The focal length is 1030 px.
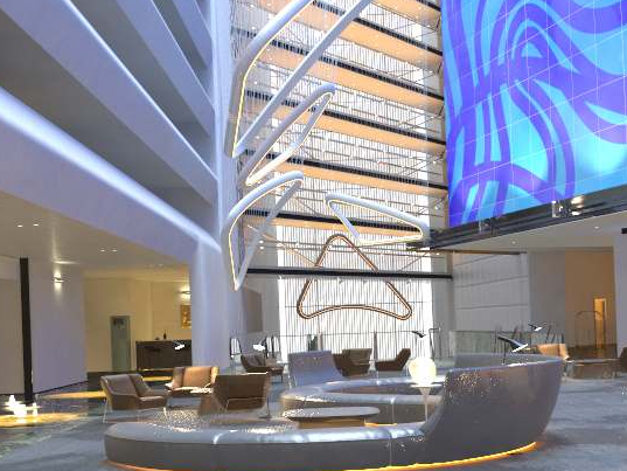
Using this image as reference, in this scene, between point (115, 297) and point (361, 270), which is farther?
point (361, 270)

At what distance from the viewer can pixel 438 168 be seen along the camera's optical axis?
195 feet

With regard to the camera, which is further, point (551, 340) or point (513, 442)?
point (551, 340)

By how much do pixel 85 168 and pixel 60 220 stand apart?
1131 mm

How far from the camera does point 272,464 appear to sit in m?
10.1

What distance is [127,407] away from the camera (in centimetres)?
1664

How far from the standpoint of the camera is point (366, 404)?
1462 cm

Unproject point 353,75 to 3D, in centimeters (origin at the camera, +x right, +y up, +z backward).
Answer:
(203, 812, -5347)

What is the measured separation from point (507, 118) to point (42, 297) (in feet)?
57.5

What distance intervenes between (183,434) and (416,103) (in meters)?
51.8

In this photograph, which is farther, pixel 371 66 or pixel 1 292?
pixel 371 66

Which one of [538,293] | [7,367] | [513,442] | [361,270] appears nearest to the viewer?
[513,442]

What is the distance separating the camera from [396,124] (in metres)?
55.9

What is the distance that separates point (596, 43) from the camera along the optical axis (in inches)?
1212

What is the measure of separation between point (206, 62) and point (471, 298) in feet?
76.0

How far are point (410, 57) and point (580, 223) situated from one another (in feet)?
101

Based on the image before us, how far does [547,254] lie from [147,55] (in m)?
22.6

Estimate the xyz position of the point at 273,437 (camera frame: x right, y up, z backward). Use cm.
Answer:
(-39, -200, -1016)

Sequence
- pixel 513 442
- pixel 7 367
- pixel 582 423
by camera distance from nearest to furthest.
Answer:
pixel 513 442 → pixel 582 423 → pixel 7 367

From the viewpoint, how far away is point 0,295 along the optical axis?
26.2 meters

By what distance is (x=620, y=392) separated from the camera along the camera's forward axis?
19000 mm

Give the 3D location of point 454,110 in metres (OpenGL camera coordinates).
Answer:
(5.49, 4.83, -40.60)

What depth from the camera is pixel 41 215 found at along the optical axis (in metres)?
17.2
